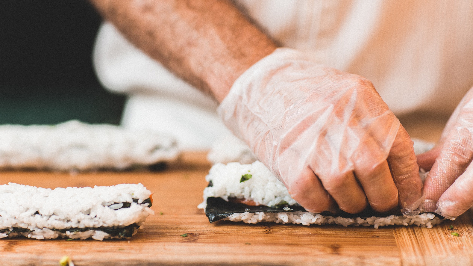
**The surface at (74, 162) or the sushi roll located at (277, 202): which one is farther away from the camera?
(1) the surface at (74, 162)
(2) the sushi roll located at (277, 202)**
1

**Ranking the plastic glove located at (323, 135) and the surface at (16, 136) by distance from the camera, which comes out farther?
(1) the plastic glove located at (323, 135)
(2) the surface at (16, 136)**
2

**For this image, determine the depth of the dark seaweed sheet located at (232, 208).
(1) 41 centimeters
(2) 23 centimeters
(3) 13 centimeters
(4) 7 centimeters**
1

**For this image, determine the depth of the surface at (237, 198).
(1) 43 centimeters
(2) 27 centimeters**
1

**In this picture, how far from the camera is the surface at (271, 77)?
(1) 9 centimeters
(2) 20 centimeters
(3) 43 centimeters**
3

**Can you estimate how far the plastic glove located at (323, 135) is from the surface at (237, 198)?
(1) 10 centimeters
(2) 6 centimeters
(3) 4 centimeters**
1

